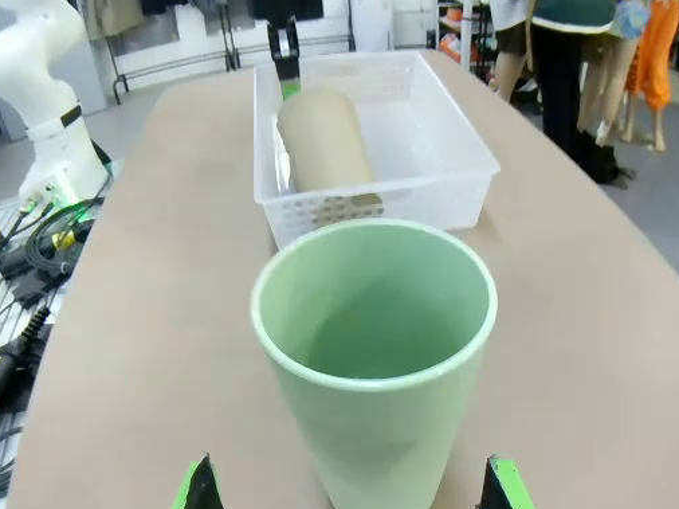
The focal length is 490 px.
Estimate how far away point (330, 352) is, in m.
0.233
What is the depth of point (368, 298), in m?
0.221
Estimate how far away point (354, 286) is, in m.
0.216
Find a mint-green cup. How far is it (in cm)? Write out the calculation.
Location: (375, 310)
Edge pixels: (338, 224), (445, 468)
Apparent span = sqrt((445 - 338)**2 + (468 - 224)**2) = 266 px
Real span ~ 11.6 cm
Depth = focal length * real span / apparent span = 490 * 11.6 / 266 = 21.4 cm
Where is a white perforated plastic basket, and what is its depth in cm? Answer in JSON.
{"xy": [416, 128], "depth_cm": 60.5}
